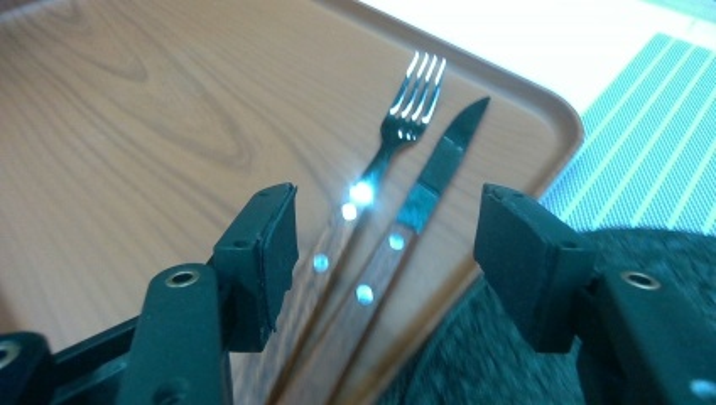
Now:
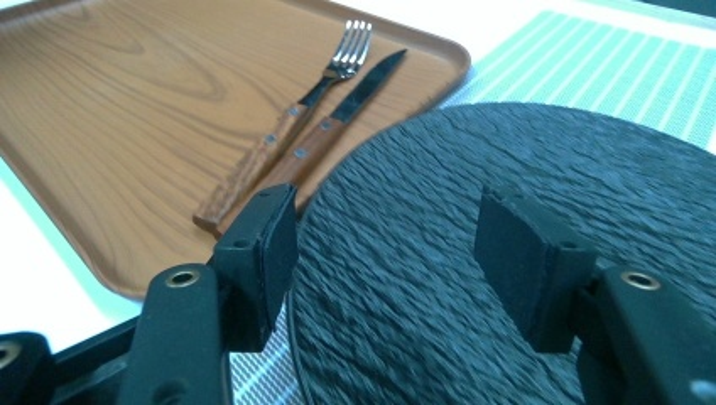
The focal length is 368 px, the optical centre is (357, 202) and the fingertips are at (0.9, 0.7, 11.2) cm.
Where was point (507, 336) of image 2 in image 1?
out of view
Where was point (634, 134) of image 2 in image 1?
out of view
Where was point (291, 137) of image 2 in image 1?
[347, 255]
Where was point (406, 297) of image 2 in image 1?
out of view
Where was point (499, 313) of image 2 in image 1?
out of view
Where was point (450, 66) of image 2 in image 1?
[549, 129]
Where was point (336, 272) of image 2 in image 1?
out of view
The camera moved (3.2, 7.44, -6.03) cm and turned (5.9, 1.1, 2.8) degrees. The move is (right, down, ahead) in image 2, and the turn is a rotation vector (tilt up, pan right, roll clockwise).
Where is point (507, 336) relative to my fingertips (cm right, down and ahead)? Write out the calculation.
Same point in image 1: out of view, so can't triangulate
Depth ≈ 13.0 cm
Right of the camera = (x − centre x) × depth ÷ focal length = (507 − 357) × 13.0 ÷ 368 = 5.3 cm
Down from the camera = (y − centre y) × depth ÷ focal length = (336 − 202) × 13.0 ÷ 368 = 4.7 cm
From the fingertips = (right, down, depth) − fingertips = (5.3, 4.7, 13.0) − (0.9, 0.7, 11.2) = (4.4, 4.0, 1.8) cm
If I closed now, would that point be between the fingertips? no
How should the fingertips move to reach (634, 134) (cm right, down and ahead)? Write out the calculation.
Same point in image 1: out of view, so can't triangulate
Depth ≈ 18.5 cm
Right of the camera ≈ 14.1 cm
Down from the camera ≈ -3.5 cm
From the fingertips = (right, down, depth) − fingertips = (14.1, -3.5, 18.5) − (0.9, 0.7, 11.2) = (13.2, -4.2, 7.3) cm
If I closed now, would that point be between the fingertips? no
